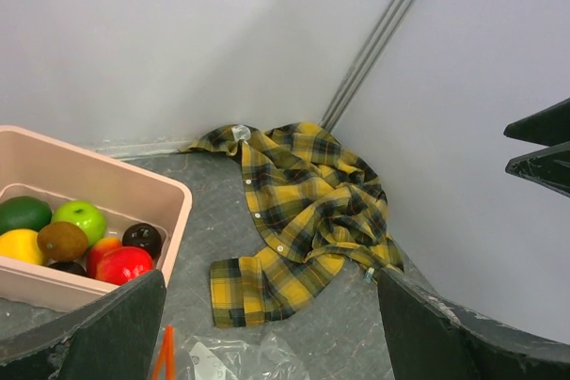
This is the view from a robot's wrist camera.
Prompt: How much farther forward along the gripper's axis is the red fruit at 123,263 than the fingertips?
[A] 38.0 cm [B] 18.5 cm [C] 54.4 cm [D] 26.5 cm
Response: [B]

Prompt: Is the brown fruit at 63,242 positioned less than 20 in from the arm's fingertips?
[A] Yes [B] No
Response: [A]

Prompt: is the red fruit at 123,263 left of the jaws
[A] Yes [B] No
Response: [A]

